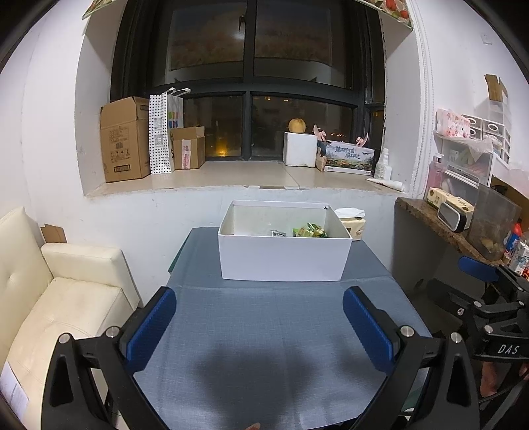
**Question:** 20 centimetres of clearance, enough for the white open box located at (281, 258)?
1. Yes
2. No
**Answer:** 2

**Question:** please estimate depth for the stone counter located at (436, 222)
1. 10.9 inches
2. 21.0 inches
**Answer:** 2

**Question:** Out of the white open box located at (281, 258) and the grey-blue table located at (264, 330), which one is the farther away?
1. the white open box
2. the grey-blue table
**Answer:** 1

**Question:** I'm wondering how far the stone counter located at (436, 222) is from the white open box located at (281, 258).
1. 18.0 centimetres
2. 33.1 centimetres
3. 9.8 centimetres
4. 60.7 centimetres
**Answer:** 4

